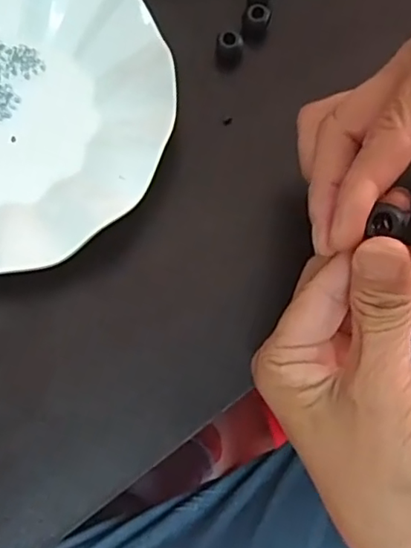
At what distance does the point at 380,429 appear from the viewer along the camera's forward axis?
19.8 centimetres

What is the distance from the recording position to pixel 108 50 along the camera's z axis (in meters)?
0.307

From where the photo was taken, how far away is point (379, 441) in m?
0.198

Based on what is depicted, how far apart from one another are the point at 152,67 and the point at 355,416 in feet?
0.652

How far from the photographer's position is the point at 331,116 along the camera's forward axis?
0.230 meters

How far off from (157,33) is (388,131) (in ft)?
0.489

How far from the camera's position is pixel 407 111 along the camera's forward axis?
20.6cm

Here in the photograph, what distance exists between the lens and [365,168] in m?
0.206

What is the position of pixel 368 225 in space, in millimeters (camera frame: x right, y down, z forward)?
(57, -18, 209)

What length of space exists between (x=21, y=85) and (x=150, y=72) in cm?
7.5

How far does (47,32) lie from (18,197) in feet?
0.324

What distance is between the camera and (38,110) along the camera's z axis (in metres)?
0.310

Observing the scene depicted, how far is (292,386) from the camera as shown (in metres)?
0.226

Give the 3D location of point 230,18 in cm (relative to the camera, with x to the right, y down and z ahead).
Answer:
(1.4, -14.9, 33.5)

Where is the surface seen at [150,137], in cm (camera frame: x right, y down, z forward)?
(-2.8, -6.9, 28.7)

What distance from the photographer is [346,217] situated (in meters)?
0.206
